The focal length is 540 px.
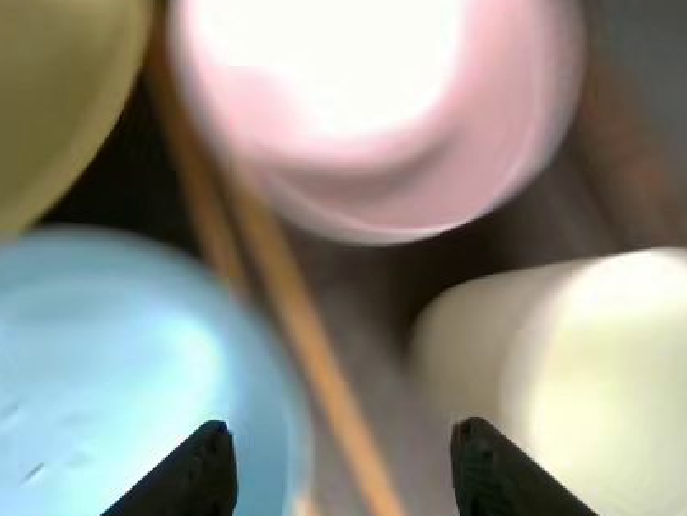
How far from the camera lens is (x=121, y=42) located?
0.552 ft

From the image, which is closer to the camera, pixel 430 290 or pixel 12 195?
pixel 12 195

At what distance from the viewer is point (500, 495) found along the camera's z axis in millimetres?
67

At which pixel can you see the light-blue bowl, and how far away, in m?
[5,406], 0.163 m

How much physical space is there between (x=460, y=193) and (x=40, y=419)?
0.149m

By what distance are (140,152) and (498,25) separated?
127 millimetres

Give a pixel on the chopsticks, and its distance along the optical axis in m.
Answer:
[302,358], 0.195 m

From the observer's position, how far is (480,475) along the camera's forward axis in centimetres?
7.3

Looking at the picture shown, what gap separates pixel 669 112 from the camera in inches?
8.97

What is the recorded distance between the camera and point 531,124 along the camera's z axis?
6.40 inches

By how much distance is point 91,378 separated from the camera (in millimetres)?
170

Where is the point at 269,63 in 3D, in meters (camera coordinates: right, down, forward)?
(-0.025, -0.067, 0.183)

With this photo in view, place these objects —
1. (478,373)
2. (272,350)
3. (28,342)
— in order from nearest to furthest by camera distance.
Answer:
(478,373), (28,342), (272,350)

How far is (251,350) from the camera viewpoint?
0.613ft

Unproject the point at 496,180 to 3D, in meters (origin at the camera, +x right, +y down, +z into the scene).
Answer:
(0.046, -0.023, 0.161)

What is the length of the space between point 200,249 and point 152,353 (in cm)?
3.8

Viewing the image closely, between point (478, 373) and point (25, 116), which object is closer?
point (478, 373)

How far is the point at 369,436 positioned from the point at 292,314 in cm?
5.6

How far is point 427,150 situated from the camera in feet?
0.632
